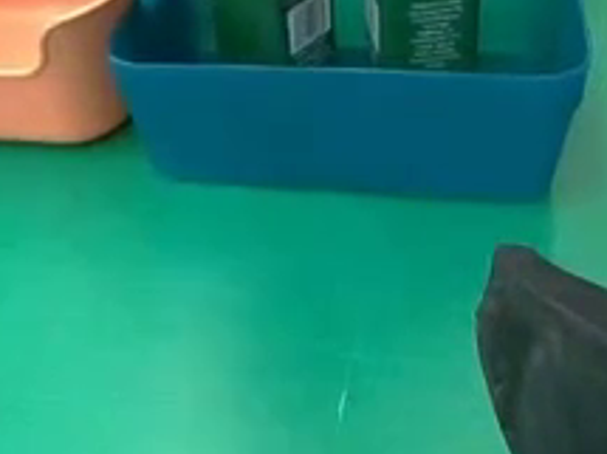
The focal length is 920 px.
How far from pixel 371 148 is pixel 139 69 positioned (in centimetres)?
10.1

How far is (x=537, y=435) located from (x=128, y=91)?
0.307m

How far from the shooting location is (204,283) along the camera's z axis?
0.375 meters

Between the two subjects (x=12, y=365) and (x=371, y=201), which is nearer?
(x=12, y=365)

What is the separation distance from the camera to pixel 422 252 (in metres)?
0.386

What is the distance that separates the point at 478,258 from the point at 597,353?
0.297m

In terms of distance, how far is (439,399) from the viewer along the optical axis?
1.094 ft

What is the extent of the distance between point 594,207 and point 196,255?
164mm

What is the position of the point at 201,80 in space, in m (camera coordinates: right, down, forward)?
(-0.042, -0.060, 0.370)

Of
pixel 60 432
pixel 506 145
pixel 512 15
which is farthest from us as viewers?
pixel 512 15

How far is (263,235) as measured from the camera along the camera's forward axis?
0.395m

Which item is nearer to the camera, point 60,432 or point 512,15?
point 60,432

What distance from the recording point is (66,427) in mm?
323

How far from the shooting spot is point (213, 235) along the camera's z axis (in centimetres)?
39.6

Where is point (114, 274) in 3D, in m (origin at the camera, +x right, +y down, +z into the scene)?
(-0.080, 0.020, 0.380)

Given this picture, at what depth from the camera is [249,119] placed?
1.263ft

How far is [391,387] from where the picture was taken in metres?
0.337
